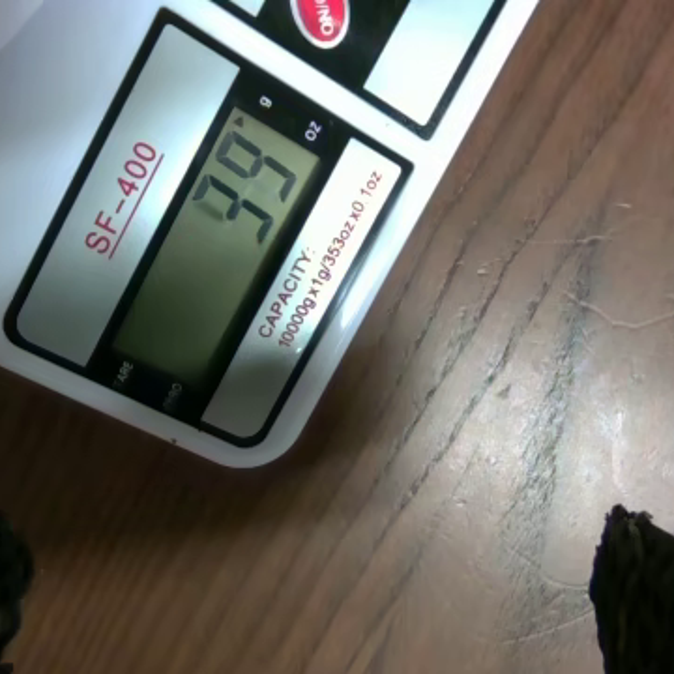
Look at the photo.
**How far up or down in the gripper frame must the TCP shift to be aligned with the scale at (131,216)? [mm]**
42 mm up.

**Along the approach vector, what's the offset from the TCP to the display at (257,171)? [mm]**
~51 mm.

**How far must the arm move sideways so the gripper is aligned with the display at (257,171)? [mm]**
11 mm to the left.

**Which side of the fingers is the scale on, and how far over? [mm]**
34 mm to the left.

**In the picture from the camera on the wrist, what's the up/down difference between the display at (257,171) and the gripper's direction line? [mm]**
49 mm up.

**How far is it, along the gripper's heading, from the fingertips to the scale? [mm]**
~43 mm.

